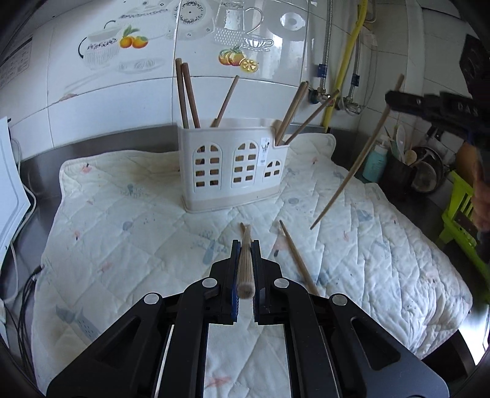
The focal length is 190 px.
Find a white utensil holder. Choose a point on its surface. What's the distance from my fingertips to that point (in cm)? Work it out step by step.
Where the fingertips would meet: pixel (246, 247), depth ≈ 13.1 cm
White utensil holder: pixel (228, 163), depth ≈ 28.8 cm
Forward = object depth - fingertip depth = 28.8 - 13.1 = 15.7 cm
Right of the fingertips ≈ -2.7 cm
Down from the fingertips ≈ -8.8 cm
Straight-line distance = √(forward² + right² + down²) = √(15.7² + (-2.7)² + (-8.8)²) = 18.2 cm
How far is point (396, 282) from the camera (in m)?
0.208
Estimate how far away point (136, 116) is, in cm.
33.9
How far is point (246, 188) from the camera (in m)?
0.332
